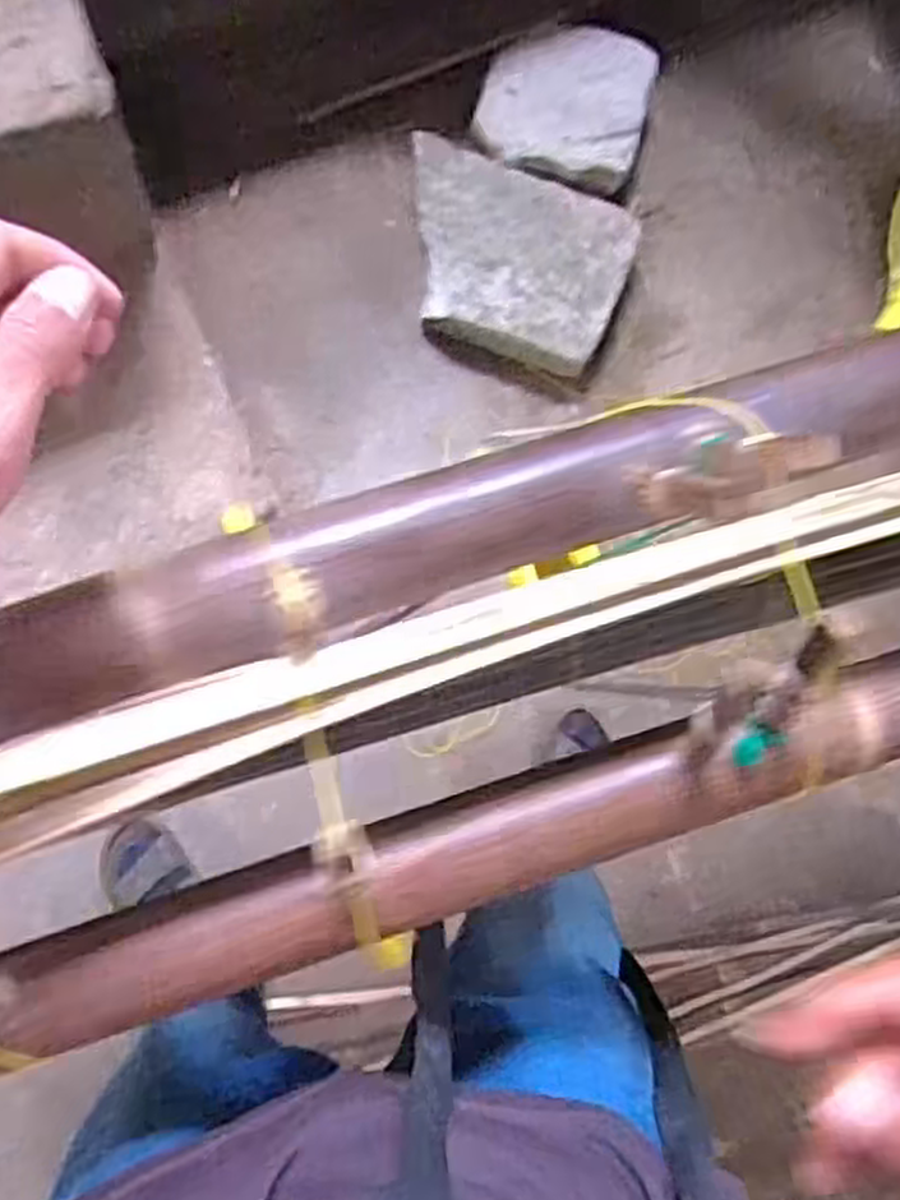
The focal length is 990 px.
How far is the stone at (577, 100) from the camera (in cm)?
118.4
